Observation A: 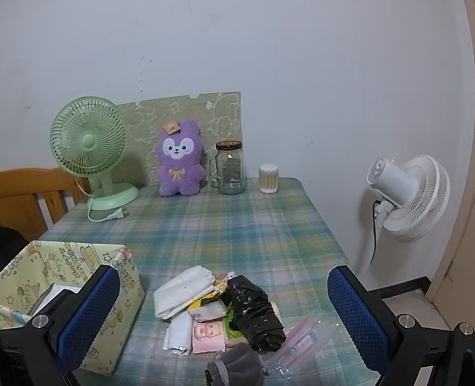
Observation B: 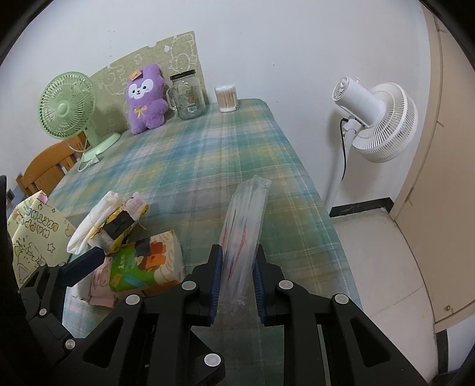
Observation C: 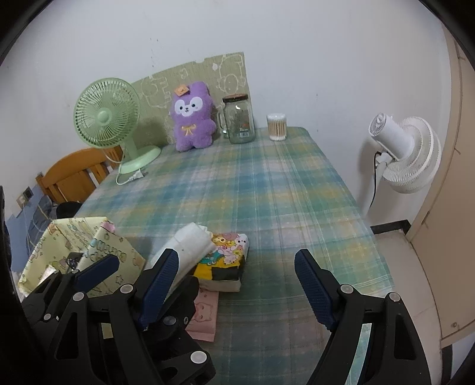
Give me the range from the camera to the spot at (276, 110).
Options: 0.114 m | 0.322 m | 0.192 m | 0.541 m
0.541 m
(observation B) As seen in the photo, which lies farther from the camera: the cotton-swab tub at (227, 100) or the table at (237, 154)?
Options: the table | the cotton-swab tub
the cotton-swab tub
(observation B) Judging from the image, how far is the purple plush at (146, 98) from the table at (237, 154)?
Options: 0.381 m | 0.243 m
0.381 m
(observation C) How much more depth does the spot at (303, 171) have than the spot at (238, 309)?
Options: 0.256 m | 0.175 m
0.175 m
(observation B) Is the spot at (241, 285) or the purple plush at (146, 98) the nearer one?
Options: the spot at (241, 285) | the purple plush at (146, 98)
the spot at (241, 285)
